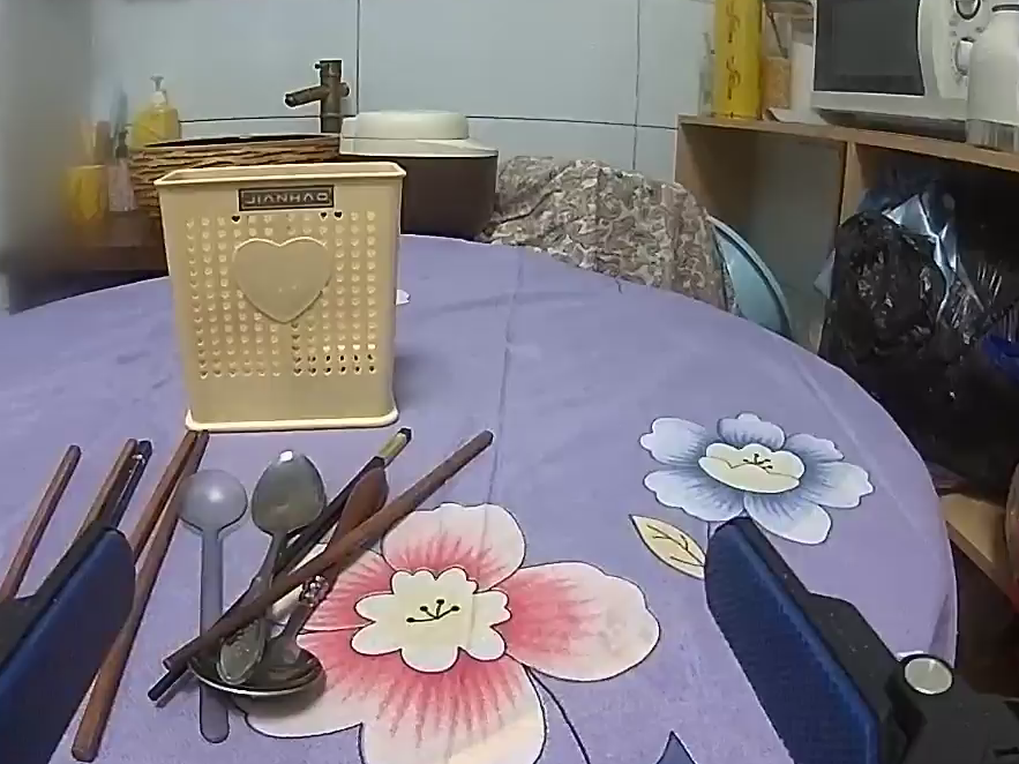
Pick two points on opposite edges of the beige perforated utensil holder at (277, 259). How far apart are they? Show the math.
True span ≈ 13.0 cm
Opposite edges: (175, 300), (395, 293)
Span in pixels = √((395 - 175)² + (300 - 293)²) = 220 px
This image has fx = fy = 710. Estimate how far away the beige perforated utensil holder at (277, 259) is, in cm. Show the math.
Distance = focal length · true span / span in pixels = 710 · 13.0 / 220 = 42.0 cm
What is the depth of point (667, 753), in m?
0.194
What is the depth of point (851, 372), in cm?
75.0
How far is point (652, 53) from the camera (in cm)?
140.1
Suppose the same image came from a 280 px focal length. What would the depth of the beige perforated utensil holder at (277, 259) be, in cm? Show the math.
Distance = focal length · true span / span in pixels = 280 · 13.0 / 220 = 16.5 cm
